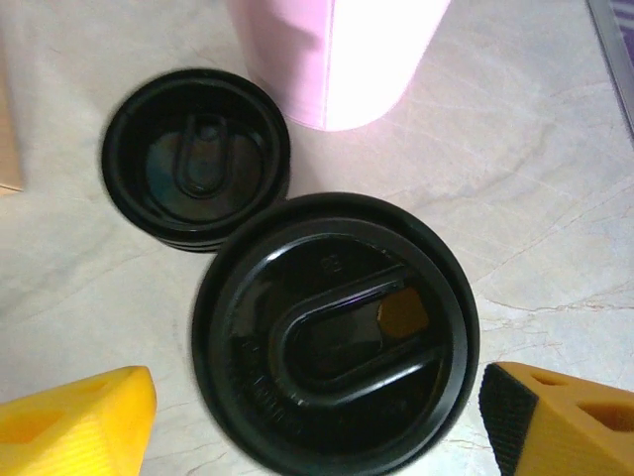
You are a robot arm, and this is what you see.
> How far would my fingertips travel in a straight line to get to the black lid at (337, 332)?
2.2 centimeters
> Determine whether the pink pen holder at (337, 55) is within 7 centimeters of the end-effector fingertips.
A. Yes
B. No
B
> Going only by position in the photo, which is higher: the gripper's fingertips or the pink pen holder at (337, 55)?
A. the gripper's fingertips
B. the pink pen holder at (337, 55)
B
